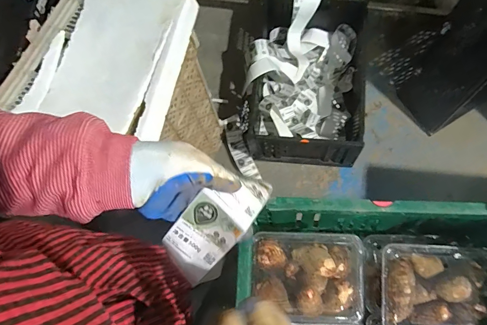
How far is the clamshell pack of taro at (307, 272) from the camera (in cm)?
51.8
